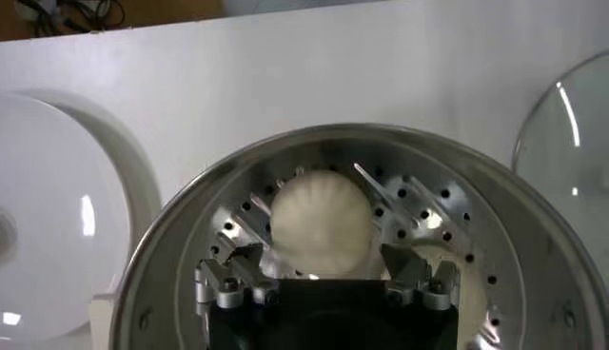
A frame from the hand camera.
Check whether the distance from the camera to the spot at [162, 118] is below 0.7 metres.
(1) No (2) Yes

(2) Yes

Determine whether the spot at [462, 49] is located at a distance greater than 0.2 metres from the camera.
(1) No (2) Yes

(2) Yes

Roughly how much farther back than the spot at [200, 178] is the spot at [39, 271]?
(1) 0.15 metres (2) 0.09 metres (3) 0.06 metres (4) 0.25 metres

(4) 0.25 metres

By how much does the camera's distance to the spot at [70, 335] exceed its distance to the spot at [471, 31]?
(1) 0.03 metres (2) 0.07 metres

(2) 0.07 metres

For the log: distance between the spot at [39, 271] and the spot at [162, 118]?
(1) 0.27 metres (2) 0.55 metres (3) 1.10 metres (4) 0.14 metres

(1) 0.27 metres

